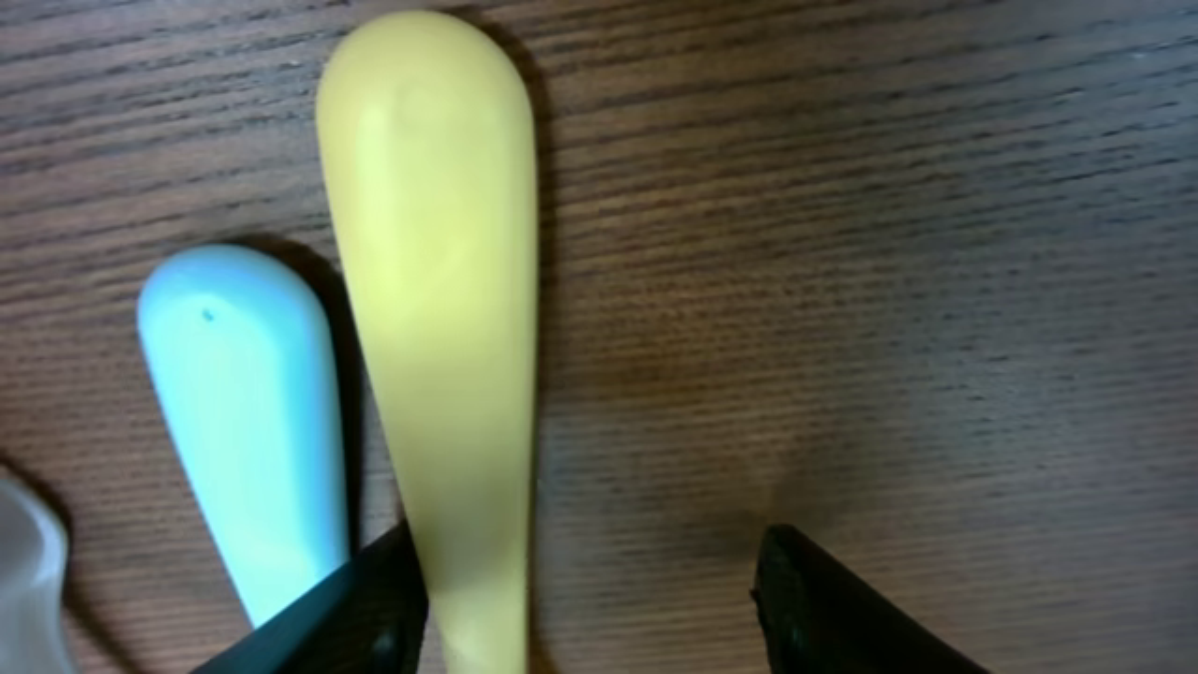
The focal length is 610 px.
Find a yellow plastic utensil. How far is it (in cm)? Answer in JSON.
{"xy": [422, 102], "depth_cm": 5.8}
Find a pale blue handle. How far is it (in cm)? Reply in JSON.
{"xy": [231, 315], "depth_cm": 6.8}
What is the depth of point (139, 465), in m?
0.09
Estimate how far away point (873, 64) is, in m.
0.07
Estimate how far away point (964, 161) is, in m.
0.07
